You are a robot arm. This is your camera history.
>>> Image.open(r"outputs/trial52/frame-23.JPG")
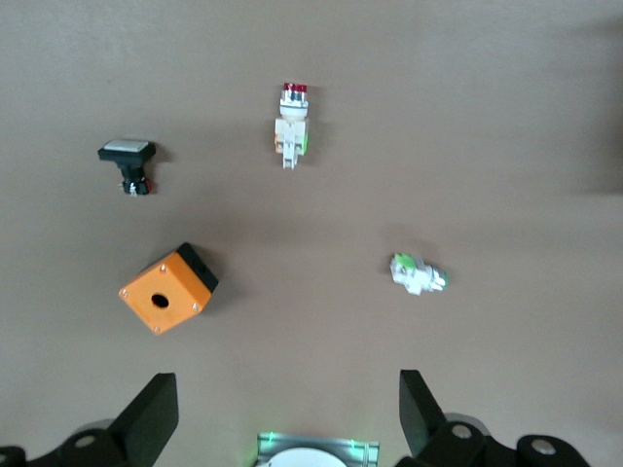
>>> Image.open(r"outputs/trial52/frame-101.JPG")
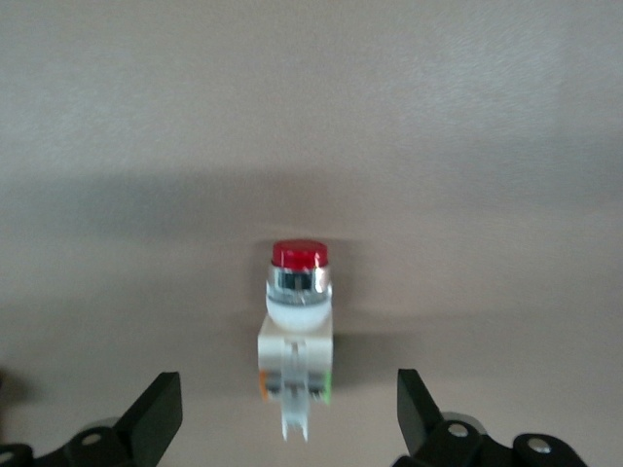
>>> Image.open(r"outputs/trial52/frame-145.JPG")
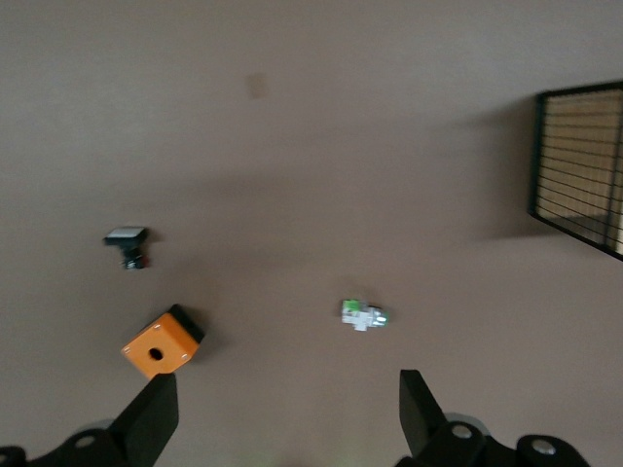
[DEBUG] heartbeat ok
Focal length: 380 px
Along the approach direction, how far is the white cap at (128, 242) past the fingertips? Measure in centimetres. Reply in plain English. I'd say 36.8 centimeters.
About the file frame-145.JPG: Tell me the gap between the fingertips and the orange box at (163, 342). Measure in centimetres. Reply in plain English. 43.4 centimeters, roughly.
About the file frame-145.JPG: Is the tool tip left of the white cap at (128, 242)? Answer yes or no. No
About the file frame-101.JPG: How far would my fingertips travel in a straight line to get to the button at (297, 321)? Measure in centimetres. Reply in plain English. approx 3.0 centimeters
